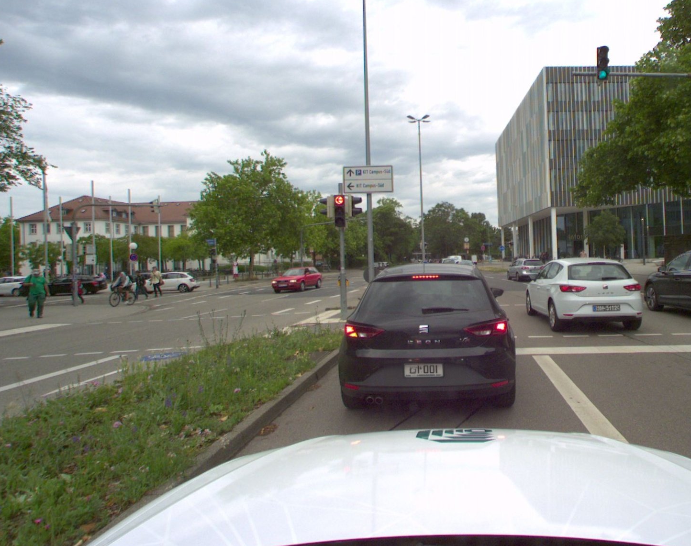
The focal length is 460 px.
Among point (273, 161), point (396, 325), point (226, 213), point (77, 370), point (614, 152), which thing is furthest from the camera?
point (273, 161)

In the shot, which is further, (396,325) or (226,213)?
(226,213)

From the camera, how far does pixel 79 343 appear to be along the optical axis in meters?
12.2

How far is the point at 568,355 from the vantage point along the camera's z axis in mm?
6352

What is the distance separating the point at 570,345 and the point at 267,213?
130 feet

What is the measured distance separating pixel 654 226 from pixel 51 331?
67180mm

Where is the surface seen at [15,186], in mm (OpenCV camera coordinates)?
(-17001, -4666, 29219)

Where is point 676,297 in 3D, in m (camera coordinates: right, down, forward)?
(7.90, 0.62, 9.71)

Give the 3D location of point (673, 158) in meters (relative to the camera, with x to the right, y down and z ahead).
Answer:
(13.75, -4.73, 16.88)

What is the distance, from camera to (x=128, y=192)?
54.3 meters

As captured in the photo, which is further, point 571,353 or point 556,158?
point 556,158

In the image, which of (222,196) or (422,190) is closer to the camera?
(422,190)

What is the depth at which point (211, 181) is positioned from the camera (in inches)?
1838

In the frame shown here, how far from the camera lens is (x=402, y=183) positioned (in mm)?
16089

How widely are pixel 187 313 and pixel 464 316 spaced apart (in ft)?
55.4

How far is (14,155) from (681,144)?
31.6 m

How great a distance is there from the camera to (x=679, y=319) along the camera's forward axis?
9168mm

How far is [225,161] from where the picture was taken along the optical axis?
154ft

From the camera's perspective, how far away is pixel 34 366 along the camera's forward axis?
30.9 feet

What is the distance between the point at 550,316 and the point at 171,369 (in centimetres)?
667

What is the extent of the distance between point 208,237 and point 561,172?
45.7 meters

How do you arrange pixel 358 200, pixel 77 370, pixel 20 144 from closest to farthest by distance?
1. pixel 77 370
2. pixel 358 200
3. pixel 20 144

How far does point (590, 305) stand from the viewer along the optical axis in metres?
7.36
